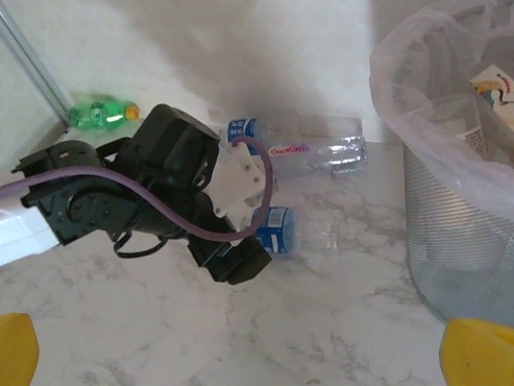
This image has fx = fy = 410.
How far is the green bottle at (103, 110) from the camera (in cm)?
87.7
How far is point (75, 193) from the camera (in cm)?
32.0
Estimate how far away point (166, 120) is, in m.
0.365
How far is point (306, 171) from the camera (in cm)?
66.3
